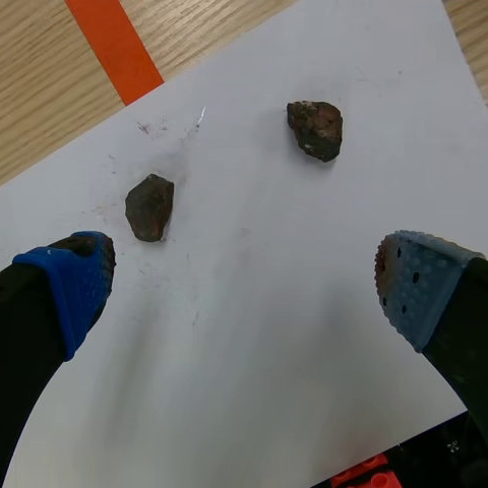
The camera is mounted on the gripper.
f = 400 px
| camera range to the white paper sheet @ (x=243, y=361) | 20 cm |
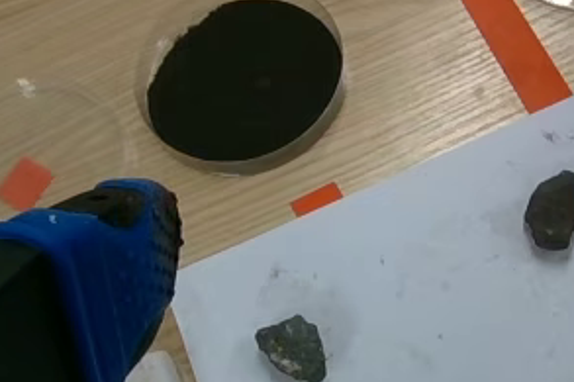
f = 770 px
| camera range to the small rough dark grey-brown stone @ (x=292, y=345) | 27 cm |
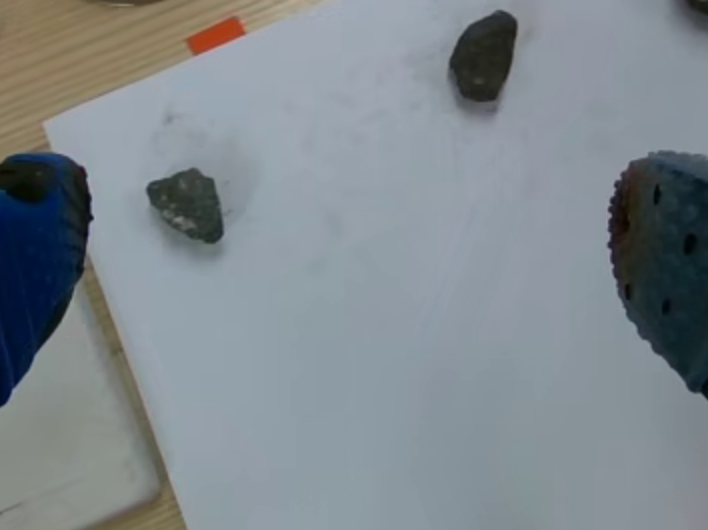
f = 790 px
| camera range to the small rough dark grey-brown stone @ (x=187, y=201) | 25 cm |
